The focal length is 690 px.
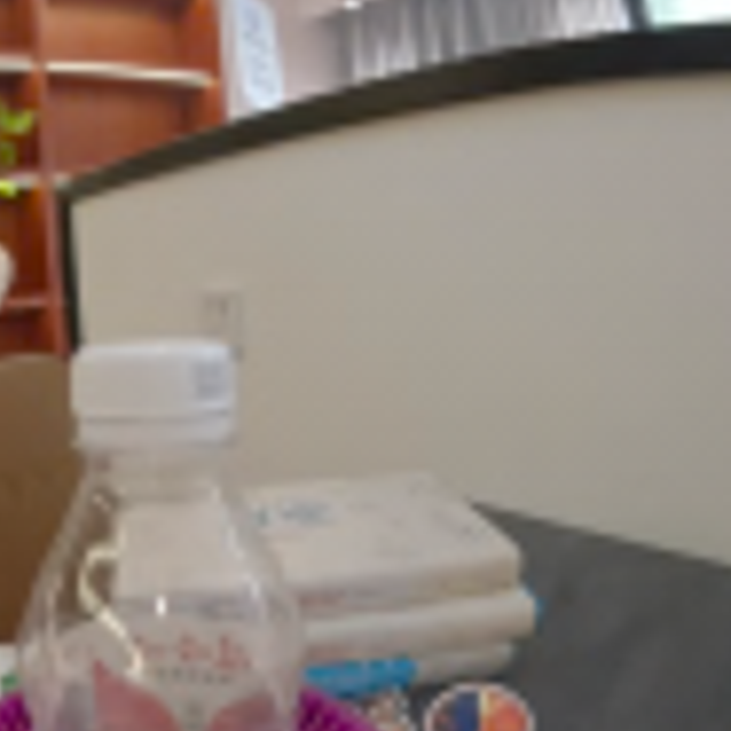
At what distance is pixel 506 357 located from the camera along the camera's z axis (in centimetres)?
64.8

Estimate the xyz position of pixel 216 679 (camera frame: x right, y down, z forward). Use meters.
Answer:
(-0.021, 0.049, 0.097)

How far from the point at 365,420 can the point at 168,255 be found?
0.424m

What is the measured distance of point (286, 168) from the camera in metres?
0.809

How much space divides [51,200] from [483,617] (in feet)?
6.997

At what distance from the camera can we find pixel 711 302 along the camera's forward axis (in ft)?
1.656

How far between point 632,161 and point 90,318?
97.5cm

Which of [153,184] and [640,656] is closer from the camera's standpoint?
[640,656]

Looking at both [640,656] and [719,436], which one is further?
[719,436]

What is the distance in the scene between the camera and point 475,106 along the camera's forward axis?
2.056ft

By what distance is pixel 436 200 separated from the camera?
676 mm

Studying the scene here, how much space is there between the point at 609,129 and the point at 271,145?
17.15 inches

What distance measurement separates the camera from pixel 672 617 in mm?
437

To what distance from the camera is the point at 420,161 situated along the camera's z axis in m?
0.680

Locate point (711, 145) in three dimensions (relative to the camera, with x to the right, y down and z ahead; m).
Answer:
(0.295, -0.174, 0.480)

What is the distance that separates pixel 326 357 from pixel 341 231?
14.8 cm

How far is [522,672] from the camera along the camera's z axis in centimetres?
38.7

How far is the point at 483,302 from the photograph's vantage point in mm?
659

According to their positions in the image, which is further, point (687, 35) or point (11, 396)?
point (11, 396)

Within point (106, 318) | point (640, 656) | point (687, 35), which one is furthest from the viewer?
point (106, 318)

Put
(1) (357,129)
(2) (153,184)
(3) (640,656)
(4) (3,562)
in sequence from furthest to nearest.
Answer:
(2) (153,184)
(4) (3,562)
(1) (357,129)
(3) (640,656)

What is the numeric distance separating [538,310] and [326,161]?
1.001 feet

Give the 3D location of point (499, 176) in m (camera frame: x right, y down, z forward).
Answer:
(0.133, -0.174, 0.624)
